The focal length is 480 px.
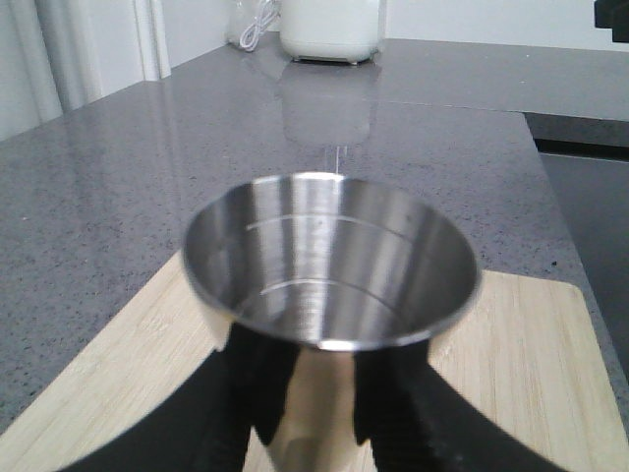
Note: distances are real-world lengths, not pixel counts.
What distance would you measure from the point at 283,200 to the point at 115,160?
501mm

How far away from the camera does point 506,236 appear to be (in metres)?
0.417

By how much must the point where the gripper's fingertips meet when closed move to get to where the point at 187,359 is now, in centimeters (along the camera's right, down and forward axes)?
(-6.9, 4.4, 14.7)

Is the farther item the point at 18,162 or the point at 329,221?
the point at 18,162

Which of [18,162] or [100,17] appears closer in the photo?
[18,162]

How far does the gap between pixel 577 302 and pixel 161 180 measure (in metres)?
0.389

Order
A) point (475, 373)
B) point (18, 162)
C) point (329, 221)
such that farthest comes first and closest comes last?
point (18, 162) → point (475, 373) → point (329, 221)

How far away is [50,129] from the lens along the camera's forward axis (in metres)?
0.626

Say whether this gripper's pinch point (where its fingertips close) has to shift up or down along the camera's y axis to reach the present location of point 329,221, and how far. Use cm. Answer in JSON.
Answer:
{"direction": "up", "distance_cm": 3.2}

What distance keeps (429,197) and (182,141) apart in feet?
1.027

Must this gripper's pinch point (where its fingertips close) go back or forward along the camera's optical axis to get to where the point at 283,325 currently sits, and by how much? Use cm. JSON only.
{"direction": "back", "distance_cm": 1.8}

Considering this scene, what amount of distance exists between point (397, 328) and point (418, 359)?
30mm

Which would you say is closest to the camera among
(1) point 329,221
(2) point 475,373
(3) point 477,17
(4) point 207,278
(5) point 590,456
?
(4) point 207,278

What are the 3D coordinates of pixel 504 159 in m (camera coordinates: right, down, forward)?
(0.222, -0.066, 0.571)

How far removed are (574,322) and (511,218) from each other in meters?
0.165

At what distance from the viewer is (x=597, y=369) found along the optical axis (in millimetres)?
262

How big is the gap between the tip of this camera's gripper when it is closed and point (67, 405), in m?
0.178

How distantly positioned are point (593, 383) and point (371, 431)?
21.5 cm

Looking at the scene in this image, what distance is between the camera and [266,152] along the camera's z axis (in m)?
0.573

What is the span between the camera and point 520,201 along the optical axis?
0.478 meters

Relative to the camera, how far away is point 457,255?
0.276ft

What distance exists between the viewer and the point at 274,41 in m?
1.184

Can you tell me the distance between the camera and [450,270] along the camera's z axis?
0.086 m

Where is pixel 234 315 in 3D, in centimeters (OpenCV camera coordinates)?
(-1.0, 1.3, 6.2)

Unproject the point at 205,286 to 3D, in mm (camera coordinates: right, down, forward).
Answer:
(-17, 11, 77)

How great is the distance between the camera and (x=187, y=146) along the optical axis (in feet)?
1.925

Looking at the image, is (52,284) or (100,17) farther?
(100,17)
